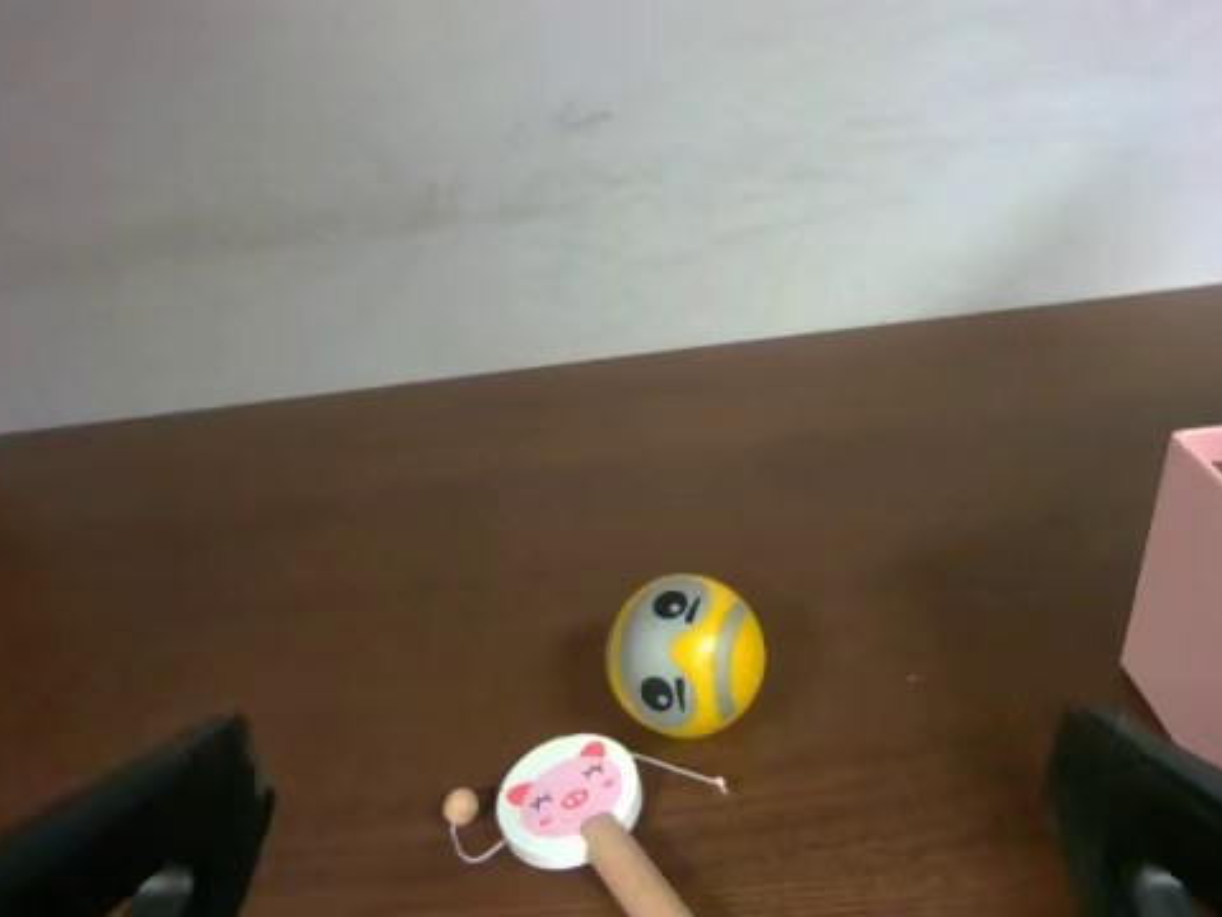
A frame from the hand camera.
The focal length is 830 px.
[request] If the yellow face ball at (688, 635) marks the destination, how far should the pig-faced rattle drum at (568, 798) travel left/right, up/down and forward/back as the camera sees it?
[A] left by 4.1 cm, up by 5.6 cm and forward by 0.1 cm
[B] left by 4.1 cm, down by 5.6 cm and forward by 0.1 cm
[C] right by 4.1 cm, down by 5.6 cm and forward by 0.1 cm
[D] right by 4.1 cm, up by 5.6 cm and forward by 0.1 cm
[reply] D
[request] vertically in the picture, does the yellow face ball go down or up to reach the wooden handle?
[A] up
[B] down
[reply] B
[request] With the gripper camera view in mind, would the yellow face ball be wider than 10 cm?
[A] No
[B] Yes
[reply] A
